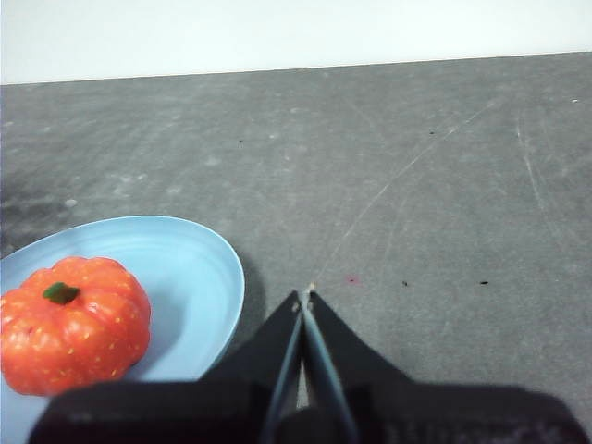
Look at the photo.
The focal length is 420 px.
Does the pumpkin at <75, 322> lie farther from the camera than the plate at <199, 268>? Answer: no
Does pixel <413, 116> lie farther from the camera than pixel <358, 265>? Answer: yes
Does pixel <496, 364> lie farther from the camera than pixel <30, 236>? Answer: no
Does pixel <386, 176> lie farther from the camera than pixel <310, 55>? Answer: no
